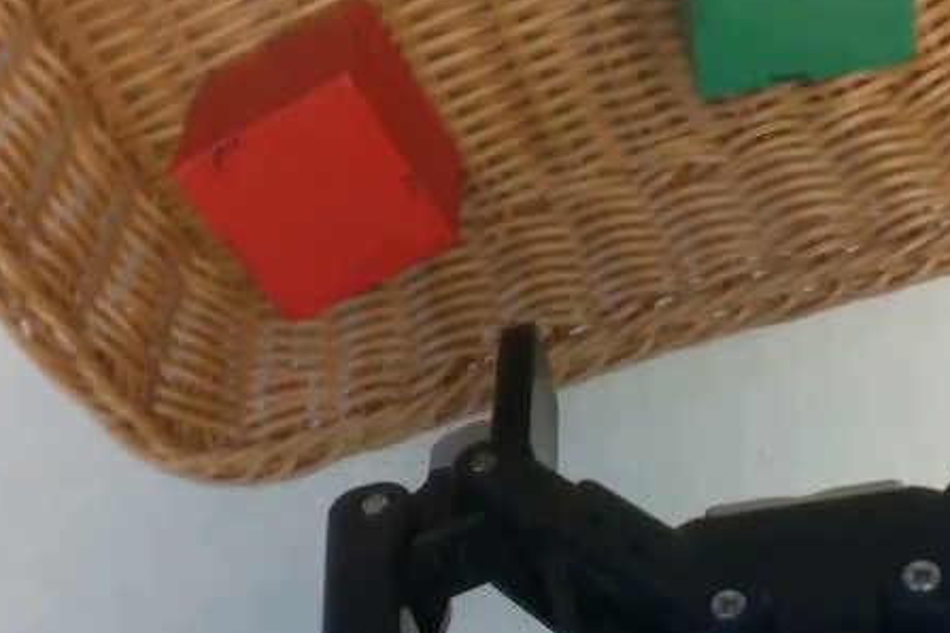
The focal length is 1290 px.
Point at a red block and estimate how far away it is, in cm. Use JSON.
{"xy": [324, 158], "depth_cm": 29.7}
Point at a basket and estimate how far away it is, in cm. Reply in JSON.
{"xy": [608, 272], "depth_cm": 35.1}
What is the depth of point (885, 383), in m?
0.427
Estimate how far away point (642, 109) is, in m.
0.352
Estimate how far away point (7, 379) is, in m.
0.411
